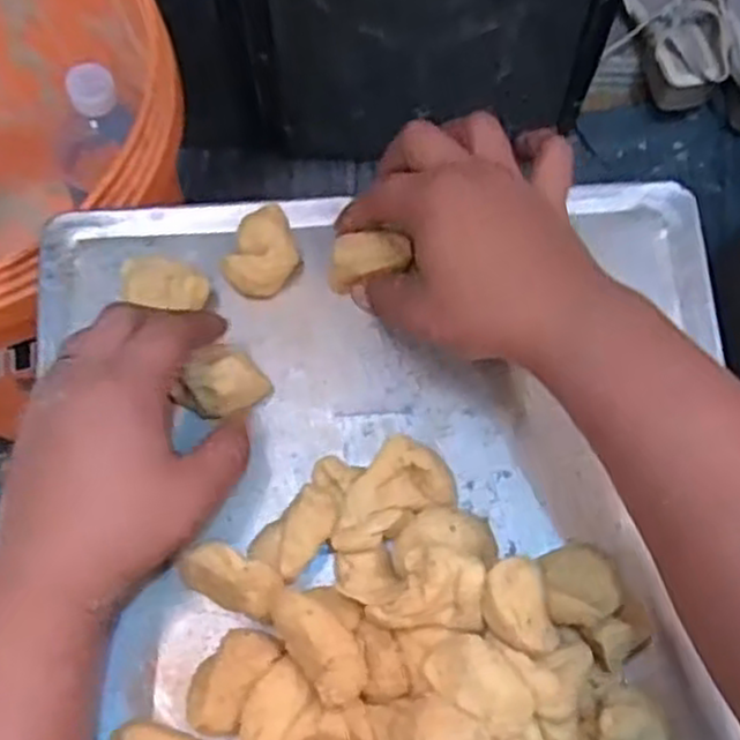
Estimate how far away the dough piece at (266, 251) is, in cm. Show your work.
Edge pixels: (265, 204), (265, 299)
Physical span ~ 4.7 cm
Span in pixels = 299 - 204 = 95 px
Focal length ~ 870 px
Distance from the camera = focal length * physical span / span in pixels = 870 * 4.7 / 95 = 43.0 cm
